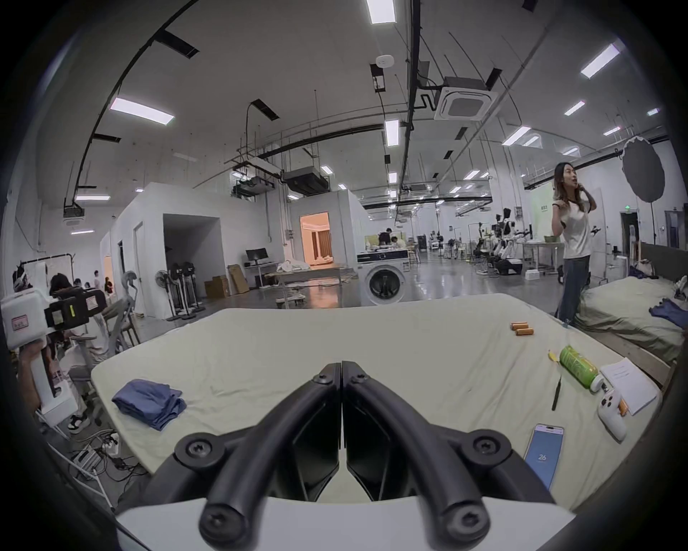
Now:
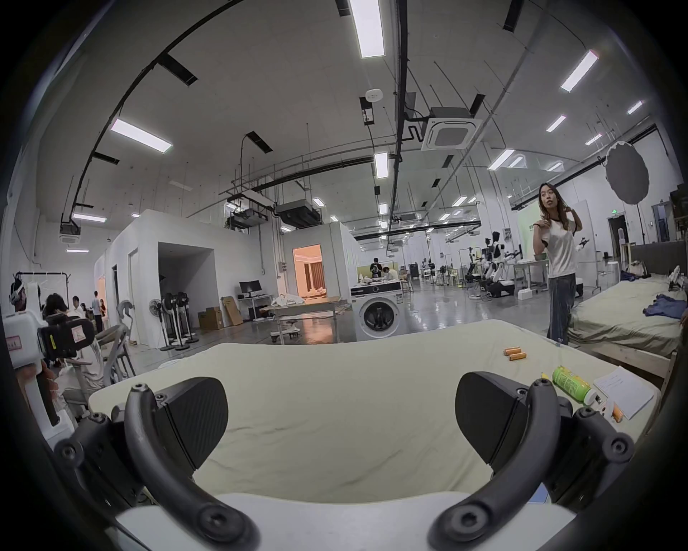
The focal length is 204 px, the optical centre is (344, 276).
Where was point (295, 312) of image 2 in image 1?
[301, 278]
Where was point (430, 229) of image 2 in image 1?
[440, 202]
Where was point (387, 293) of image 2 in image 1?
[394, 260]
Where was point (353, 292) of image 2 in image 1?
[359, 258]
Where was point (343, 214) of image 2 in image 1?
[352, 182]
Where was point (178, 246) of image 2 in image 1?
[184, 217]
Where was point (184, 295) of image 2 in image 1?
[190, 264]
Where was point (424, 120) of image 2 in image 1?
[438, 89]
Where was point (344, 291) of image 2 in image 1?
[351, 259]
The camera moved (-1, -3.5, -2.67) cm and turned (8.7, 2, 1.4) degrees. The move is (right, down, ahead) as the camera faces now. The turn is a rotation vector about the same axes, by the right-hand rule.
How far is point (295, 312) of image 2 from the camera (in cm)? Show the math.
Match in image 1: (301, 278)
Lens distortion: small
With the camera's turn undone = (301, 278) rotated by (-8.7, -2, -1.4) degrees = (293, 311)
Parallax in x = 293 - 295 = -2 px, too small to triangulate
Depth by eye: about 242.4 cm
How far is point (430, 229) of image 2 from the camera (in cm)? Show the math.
Match in image 1: (440, 202)
Lens distortion: too large to triangulate
Depth by eye: about 823.8 cm
